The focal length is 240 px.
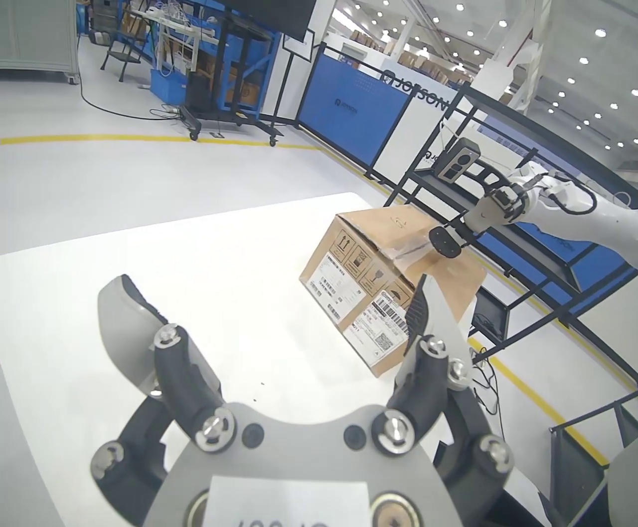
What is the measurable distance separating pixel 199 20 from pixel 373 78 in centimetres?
202.9

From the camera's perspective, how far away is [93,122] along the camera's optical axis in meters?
1.737

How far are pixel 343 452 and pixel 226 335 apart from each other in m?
0.326

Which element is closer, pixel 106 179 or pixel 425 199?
pixel 106 179

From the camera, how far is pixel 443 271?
0.397m

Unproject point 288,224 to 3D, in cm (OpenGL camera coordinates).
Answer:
(-4.1, 11.1, -61.3)

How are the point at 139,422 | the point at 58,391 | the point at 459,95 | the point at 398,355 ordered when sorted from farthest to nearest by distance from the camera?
1. the point at 459,95
2. the point at 398,355
3. the point at 58,391
4. the point at 139,422

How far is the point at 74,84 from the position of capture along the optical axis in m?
2.070

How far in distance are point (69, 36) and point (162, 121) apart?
1112 mm

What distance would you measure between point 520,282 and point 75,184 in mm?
4180

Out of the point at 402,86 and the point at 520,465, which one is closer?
the point at 520,465

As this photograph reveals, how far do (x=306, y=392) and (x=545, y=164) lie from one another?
3294mm

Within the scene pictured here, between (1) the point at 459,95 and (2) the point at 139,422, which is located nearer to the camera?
(2) the point at 139,422

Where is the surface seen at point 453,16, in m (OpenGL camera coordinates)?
(2.533, 4.282, -3.646)

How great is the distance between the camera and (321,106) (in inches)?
135.18

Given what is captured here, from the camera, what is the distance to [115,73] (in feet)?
8.469

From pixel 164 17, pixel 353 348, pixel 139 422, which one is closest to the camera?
pixel 139 422

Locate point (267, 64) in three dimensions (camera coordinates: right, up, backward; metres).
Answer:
(-0.459, 2.485, -2.809)

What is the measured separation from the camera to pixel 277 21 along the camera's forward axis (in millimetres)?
2063

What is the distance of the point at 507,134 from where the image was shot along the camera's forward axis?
2.342 metres

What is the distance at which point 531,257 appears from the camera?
835 millimetres

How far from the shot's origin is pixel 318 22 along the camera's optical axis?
8.910 feet

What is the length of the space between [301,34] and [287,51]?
57.2cm
